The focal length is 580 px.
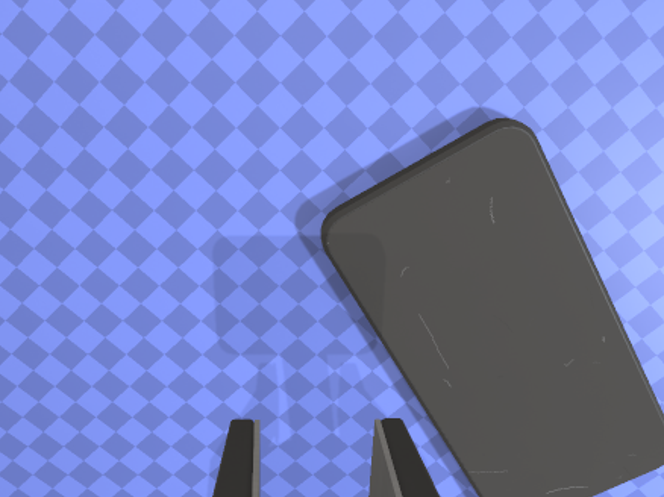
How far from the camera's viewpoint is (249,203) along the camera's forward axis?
185mm

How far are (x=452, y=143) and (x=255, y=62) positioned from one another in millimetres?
64

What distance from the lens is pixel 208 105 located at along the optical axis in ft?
0.564

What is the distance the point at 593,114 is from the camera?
0.604 feet

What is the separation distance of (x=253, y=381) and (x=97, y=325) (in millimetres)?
59

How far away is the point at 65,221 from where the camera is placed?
7.15 inches

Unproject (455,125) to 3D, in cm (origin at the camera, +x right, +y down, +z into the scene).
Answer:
(3.8, -3.8, 18.1)

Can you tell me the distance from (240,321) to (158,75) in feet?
0.283

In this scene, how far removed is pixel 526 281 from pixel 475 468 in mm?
77

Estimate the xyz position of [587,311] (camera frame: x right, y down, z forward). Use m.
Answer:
(0.084, 0.021, 0.201)

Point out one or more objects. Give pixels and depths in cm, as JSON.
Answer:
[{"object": "phone", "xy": [501, 323], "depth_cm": 20.1}]

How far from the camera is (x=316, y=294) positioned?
0.655 feet

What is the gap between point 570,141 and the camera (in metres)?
0.187

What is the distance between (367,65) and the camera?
172 millimetres

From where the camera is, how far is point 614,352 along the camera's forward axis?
209mm
